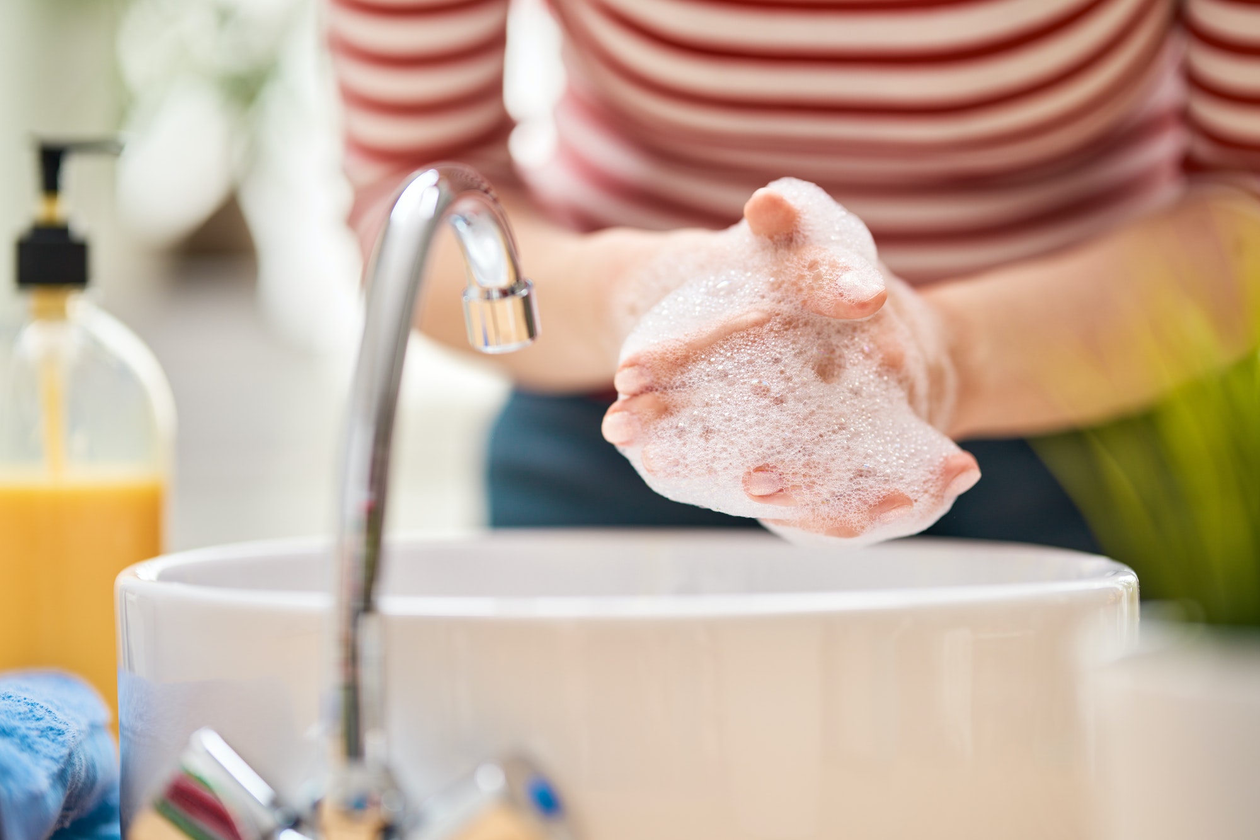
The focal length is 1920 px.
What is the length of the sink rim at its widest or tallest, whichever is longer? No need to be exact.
40 centimetres

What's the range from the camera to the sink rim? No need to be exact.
76 centimetres

